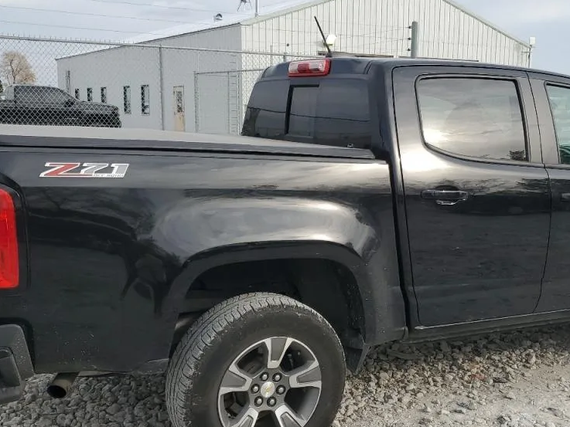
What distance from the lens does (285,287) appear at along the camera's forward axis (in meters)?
3.66

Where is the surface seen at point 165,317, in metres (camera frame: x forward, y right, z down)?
(3.07, -0.47, 0.42)

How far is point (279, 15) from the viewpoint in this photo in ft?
76.3

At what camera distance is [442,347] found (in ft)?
16.1

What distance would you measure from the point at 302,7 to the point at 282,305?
21807mm

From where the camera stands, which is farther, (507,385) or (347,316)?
(507,385)

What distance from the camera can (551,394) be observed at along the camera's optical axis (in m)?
4.15

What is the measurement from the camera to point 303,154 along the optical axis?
3.32 metres

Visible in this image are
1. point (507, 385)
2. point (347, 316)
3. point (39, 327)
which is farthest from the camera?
point (507, 385)

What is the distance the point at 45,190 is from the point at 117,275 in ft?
1.33

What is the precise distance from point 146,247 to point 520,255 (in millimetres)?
1918

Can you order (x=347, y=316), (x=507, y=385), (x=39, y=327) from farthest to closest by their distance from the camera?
(x=507, y=385), (x=347, y=316), (x=39, y=327)

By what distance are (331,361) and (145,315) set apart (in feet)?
2.74

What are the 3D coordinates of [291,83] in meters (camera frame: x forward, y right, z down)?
(4.38, 0.04, -0.72)

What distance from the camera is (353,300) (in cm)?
350

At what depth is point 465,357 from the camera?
15.5 ft

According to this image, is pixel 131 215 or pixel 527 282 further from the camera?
pixel 527 282

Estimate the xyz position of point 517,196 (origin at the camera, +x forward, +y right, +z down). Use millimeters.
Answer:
(3773, 1160, -88)

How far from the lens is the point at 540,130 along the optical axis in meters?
3.98

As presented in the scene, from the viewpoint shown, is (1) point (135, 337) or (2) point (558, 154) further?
(2) point (558, 154)

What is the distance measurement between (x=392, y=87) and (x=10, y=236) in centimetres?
183

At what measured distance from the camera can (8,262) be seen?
9.41 feet

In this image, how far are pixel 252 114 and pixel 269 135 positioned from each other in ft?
1.20
